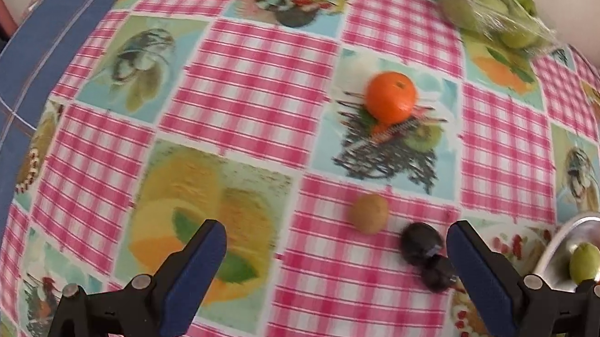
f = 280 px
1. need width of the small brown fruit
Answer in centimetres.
approx. 2.5 centimetres
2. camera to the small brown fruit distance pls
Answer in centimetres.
approx. 17.1 centimetres
